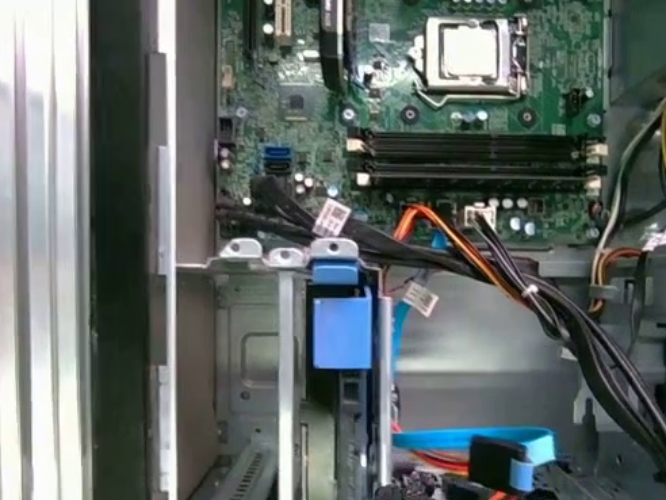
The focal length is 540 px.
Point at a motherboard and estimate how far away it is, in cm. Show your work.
Pixel: (383, 88)
Opposite edges: (219, 107), (603, 107)
Size in the image = 603 - 219 = 384 px
Real size ~ 24.5 cm
Distance from the camera = focal length * real size / size in the image = 540 * 24.5 / 384 = 34.5 cm
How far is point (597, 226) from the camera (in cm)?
34.1
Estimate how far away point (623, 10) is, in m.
0.34
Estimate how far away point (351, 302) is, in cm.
20.0
